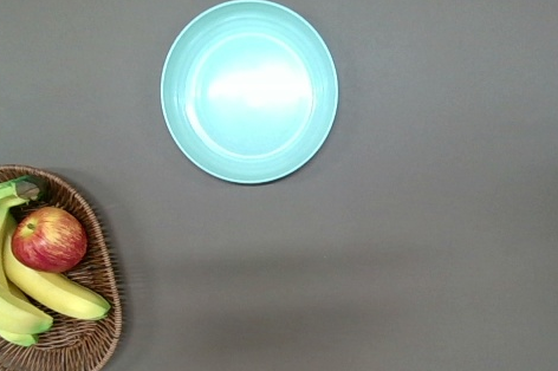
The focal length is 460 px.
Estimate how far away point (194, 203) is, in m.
0.555
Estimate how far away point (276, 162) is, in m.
0.532
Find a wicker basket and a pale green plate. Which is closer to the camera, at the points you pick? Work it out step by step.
Wicker basket: pixel (66, 362), depth ~ 57.7 cm
Pale green plate: pixel (248, 90), depth ~ 52.4 cm
Compare the depths: 52.4 < 57.7
Answer: pale green plate
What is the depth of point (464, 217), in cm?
55.0
